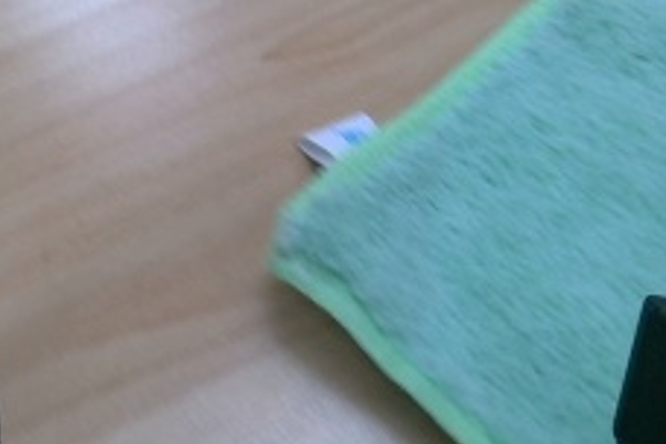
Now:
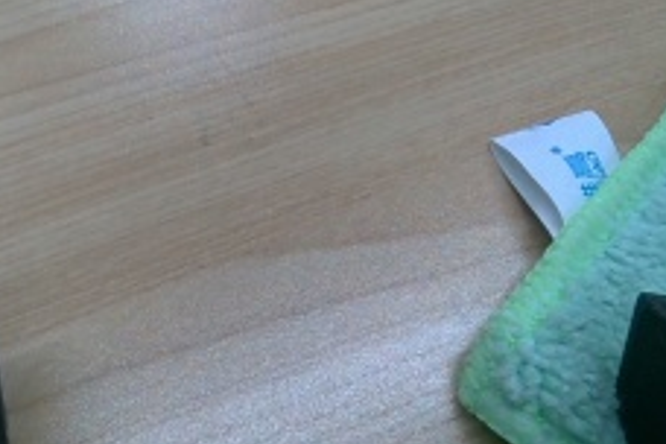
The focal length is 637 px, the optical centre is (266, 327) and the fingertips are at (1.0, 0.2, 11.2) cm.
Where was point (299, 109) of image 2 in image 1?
[120, 224]
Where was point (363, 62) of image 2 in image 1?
[170, 180]
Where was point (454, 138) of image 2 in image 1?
[239, 232]
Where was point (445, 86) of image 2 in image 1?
[233, 191]
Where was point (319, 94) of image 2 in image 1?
[136, 210]
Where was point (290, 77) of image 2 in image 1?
[113, 199]
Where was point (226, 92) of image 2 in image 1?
[62, 217]
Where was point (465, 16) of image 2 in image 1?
[250, 133]
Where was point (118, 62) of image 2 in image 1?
out of view
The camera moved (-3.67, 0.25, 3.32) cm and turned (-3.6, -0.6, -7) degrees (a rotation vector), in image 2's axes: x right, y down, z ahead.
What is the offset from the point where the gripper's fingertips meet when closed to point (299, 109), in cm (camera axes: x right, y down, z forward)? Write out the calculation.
Same point in image 1: (120, 224)
Lens distortion: small
Corrected for the turn = (120, 224) rotated by (3.6, 0.6, 7) degrees = (141, 166)
Disparity in x = 141 - 299 = -158 px
Pixels from centre = 141 - 266 = -125 px
Depth = (focal length * move right - pixels from centre * move ahead) / disparity = (637 * (-3.67) - (-125) * 3.32) / (-158) = (-2337.79 - (-415)) / (-158) = -1922.79 / (-158) = 12.2 cm
Right of the camera = (x - centre x) * depth / focal length = (299 - 266) * 12.2 / 637 = 0.6 cm
Down from the camera = (y - centre y) * depth / focal length = (109 - 327) * 12.2 / 637 = -4.2 cm
Offset = (right, down, depth) - fingertips = (0.6, -4.2, 12.2) - (1.0, 0.2, 11.2) = (-0.4, -4.4, 1.0) cm
Would the fingertips close on that exact spot? no
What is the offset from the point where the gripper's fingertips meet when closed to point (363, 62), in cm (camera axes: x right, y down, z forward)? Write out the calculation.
Same point in image 1: (170, 180)
Lens distortion: small
Corrected for the turn = (170, 180) rotated by (3.6, 0.6, 7) degrees = (197, 127)
Disparity in x = 197 - 363 = -166 px
Pixels from centre = 197 - 266 = -69 px
Depth = (focal length * move right - pixels from centre * move ahead) / disparity = (637 * (-3.67) - (-69) * 3.32) / (-166) = (-2337.79 - (-229.08)) / (-166) = -2108.71 / (-166) = 12.7 cm
Right of the camera = (x - centre x) * depth / focal length = (363 - 266) * 12.7 / 637 = 1.9 cm
Down from the camera = (y - centre y) * depth / focal length = (62 - 327) * 12.7 / 637 = -5.3 cm
Offset = (right, down, depth) - fingertips = (1.9, -5.3, 12.7) - (1.0, 0.2, 11.2) = (0.9, -5.5, 1.5) cm
Would the fingertips close on that exact spot? no
